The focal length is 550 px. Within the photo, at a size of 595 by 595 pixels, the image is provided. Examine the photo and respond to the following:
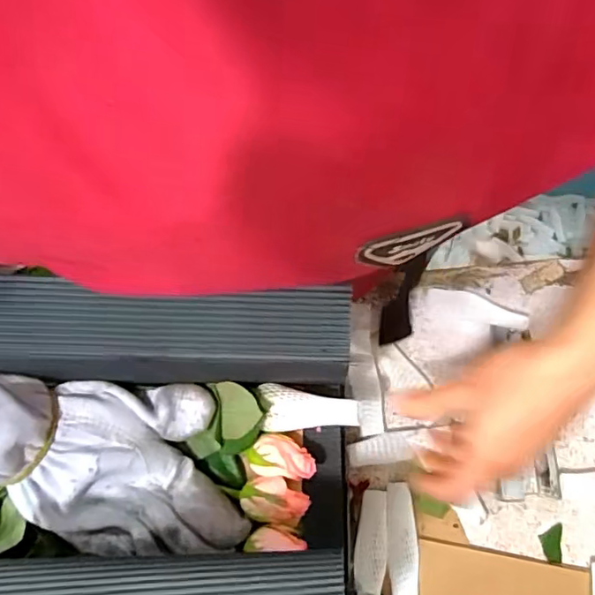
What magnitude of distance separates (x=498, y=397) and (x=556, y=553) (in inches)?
8.26

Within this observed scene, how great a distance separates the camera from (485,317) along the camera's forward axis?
459 millimetres

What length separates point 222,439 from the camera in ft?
1.29

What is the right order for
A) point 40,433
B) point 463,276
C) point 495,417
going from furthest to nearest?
point 463,276 > point 40,433 > point 495,417

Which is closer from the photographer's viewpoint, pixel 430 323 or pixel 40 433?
pixel 40 433

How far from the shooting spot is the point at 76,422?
0.37 meters

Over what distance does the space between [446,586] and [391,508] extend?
0.07m

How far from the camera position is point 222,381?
393 mm

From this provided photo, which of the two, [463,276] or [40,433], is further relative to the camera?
[463,276]

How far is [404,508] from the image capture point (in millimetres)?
425

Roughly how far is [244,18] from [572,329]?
0.24m

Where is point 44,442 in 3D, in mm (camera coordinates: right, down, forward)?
(-154, 92, 358)

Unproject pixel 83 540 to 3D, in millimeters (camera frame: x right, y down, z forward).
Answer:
(-139, 163, 377)

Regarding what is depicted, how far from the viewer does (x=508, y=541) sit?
1.388 ft

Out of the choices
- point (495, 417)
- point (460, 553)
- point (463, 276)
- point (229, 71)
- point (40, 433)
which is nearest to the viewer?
point (229, 71)

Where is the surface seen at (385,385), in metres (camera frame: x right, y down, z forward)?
(0.077, 0.076, 0.462)

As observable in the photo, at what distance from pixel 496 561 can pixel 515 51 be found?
0.40 m

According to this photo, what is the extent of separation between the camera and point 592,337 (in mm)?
286

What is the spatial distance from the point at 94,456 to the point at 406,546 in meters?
0.24

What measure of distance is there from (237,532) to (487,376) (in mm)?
192

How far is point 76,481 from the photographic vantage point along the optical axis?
360mm

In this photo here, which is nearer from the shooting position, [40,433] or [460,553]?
[40,433]

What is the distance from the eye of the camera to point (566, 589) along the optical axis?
40.5 cm
